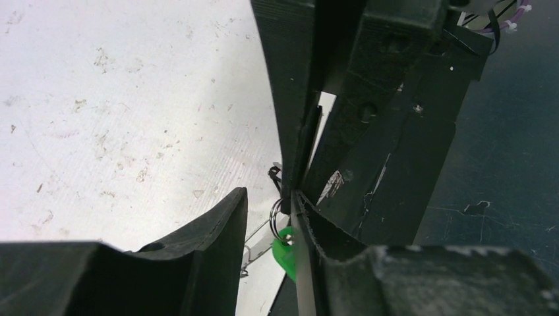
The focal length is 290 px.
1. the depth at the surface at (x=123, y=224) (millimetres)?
Around 373 mm.
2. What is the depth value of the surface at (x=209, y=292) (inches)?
Approximately 2.8 in.
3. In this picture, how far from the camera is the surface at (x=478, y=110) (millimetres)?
I'd say 380 mm.
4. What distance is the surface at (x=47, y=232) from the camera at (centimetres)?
Close to 37.4 cm.
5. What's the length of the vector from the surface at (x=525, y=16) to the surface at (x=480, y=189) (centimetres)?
Estimated: 25.0 cm.
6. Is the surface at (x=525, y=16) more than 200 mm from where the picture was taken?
yes
